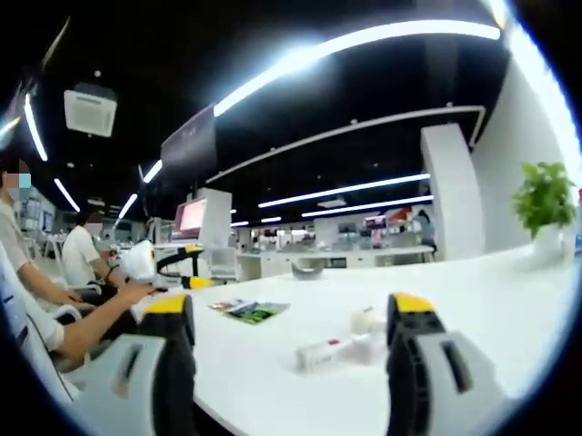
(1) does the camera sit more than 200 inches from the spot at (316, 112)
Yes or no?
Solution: no
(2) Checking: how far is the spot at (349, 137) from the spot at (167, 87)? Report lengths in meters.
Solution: 3.107 meters
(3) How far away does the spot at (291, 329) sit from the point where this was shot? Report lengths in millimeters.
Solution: 329 millimeters
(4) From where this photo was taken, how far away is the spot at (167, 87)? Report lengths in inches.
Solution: 65.3 inches
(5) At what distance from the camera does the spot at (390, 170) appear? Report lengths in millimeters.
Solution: 4296 millimeters
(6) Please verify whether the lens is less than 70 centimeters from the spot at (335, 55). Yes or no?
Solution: no
